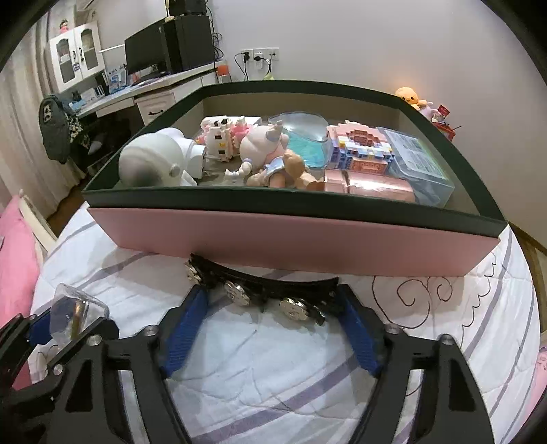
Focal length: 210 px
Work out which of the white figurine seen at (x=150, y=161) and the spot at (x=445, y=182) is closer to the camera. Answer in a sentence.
In this photo, of the white figurine seen at (x=150, y=161) and the spot at (x=445, y=182), the one closer to the camera is the white figurine seen at (x=150, y=161).
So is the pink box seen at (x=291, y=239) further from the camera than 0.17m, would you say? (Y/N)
N
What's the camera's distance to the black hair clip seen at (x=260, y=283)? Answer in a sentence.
Measured from the camera, the black hair clip seen at (x=260, y=283) is 0.109m away.
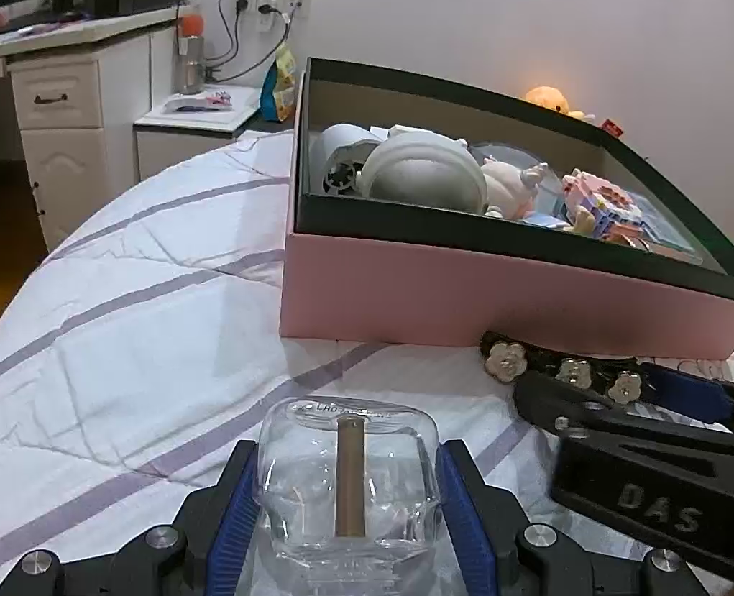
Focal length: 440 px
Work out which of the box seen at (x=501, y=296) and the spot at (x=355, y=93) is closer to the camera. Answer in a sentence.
In this photo, of the box seen at (x=501, y=296) and the spot at (x=355, y=93), the one closer to the camera is the box seen at (x=501, y=296).
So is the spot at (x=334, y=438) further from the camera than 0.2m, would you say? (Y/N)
N
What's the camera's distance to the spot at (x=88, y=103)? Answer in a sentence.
Measured from the camera, the spot at (x=88, y=103) is 0.834m away.
